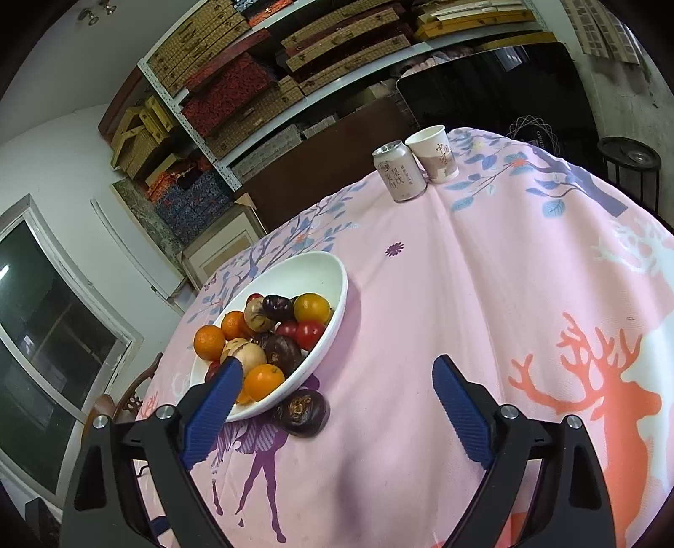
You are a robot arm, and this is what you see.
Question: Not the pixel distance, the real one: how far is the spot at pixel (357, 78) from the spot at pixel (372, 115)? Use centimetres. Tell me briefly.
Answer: Close to 19.1 cm.

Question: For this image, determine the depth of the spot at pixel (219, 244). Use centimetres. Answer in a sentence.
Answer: It's 130.4 cm away.

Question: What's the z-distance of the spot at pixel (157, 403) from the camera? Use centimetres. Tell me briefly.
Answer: Maybe 36.1 cm.

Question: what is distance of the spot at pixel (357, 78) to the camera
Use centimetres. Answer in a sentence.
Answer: Its depth is about 83.8 cm.

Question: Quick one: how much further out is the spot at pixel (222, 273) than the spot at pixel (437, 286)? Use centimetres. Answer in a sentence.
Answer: Depth difference is 43.5 cm.

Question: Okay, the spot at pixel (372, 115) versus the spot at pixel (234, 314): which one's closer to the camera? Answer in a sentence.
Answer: It's the spot at pixel (234, 314).

